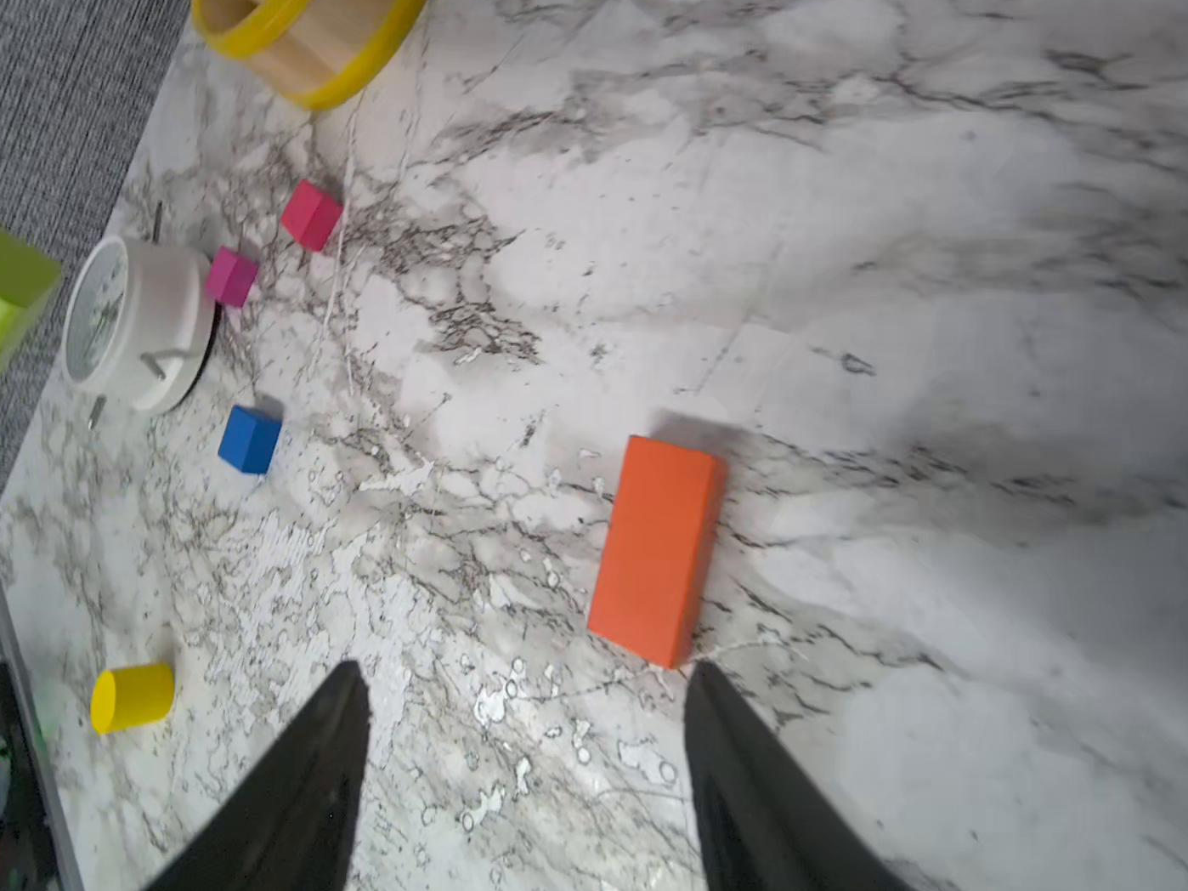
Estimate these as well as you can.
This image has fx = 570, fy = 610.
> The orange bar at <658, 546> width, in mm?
31 millimetres
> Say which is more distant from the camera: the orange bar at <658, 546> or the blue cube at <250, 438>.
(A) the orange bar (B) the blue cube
B
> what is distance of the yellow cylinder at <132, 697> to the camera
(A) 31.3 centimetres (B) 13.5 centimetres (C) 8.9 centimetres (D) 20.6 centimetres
A
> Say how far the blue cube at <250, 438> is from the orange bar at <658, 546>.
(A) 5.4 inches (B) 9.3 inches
B
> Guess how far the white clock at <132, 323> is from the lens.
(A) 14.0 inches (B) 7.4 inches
A
